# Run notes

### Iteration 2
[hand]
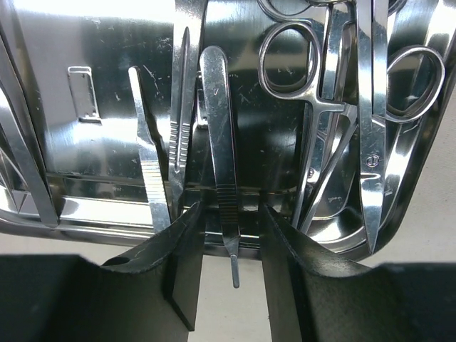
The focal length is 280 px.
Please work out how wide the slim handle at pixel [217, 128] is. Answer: ~10 mm.

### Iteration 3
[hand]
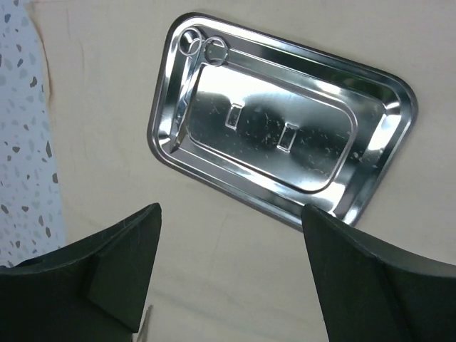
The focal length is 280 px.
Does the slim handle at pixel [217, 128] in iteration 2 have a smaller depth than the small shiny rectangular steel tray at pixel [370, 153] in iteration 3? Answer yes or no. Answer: Yes.
